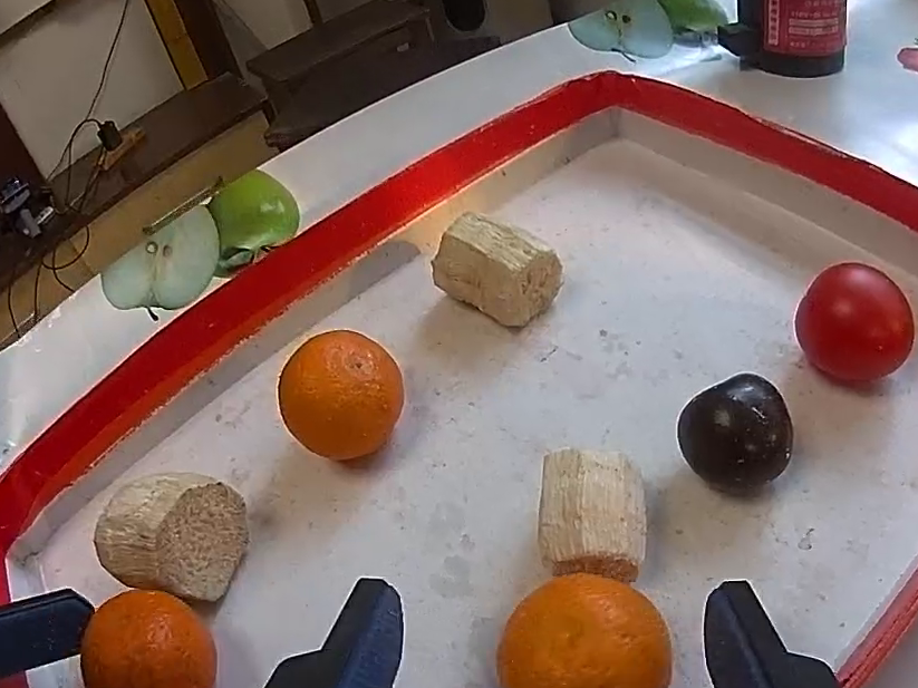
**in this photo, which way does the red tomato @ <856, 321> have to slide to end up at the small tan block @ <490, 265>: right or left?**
left

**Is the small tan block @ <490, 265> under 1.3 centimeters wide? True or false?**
false

